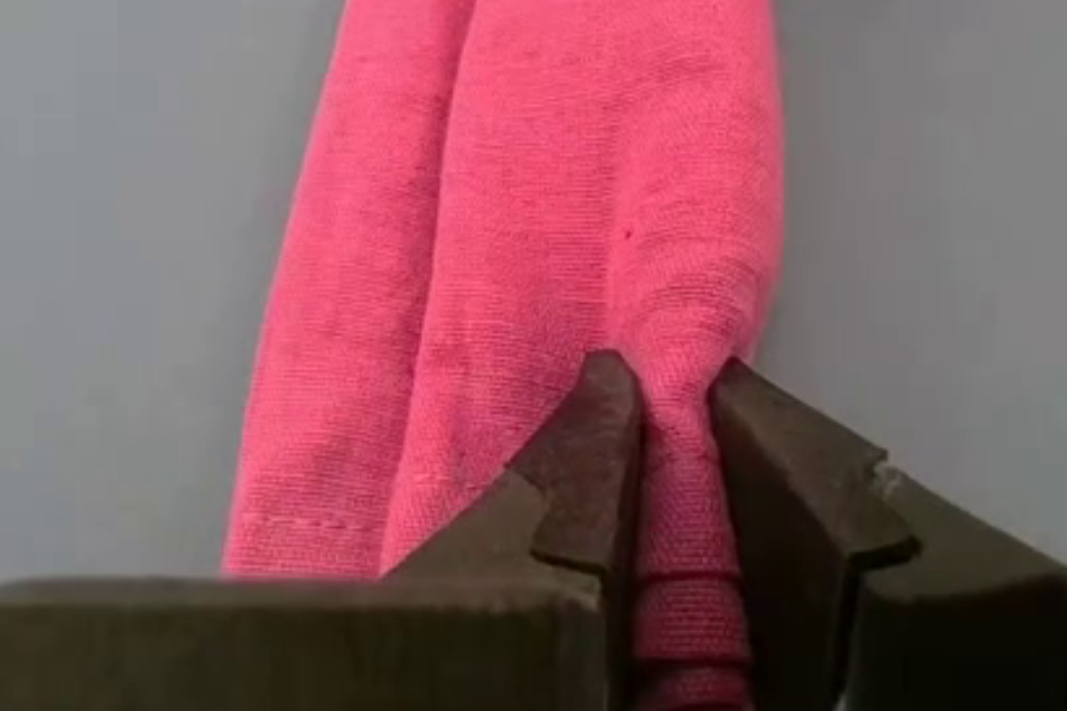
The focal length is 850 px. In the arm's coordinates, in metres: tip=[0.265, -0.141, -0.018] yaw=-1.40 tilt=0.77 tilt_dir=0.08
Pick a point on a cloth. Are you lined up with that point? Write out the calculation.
Cloth: at (537, 207)
Spot straight below the gripper: (644, 431)
Gap right in the picture ~ -0.017 m
Gap up in the picture ~ 0.026 m
Picture right, in the arm's axes = (cos(yaw), sin(yaw)) = (cos(-1.40), sin(-1.40)) = (0.170, -0.985)
Picture up, in the arm's axes = (-sin(yaw), cos(yaw)) = (0.985, 0.170)
Move = gap right * picture right + gap up * picture up = -0.017 * (0.170, -0.985) + 0.026 * (0.985, 0.170) = (0.023, 0.021) m
New position = tip + move = (0.265, -0.141) + (0.023, 0.021) = (0.288, -0.120) m
Length of the move = sqrt(0.023**2 + 0.021**2) = 0.031 m
Lined up (within 0.02 m)? 0.031 >= 0.02, so no
